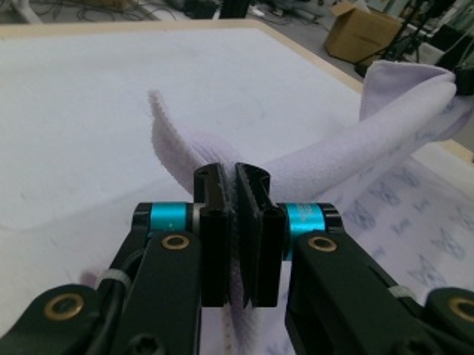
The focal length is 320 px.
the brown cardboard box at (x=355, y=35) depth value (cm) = 244
